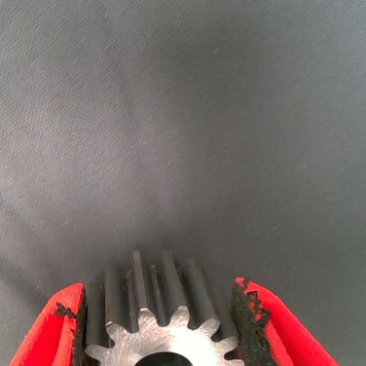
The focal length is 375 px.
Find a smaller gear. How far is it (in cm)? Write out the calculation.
Pixel: (156, 355)
Edge pixels: (86, 336), (236, 345)
Apparent size = √((236 − 86)² + (345 − 336)²) = 150 px
Real size ≈ 3.4 cm
Depth = focal length × real size / apparent size = 375 × 3.4 / 150 = 8.5 cm
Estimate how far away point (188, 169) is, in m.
0.107
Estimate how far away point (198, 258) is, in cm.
11.5
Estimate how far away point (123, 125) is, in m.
0.101
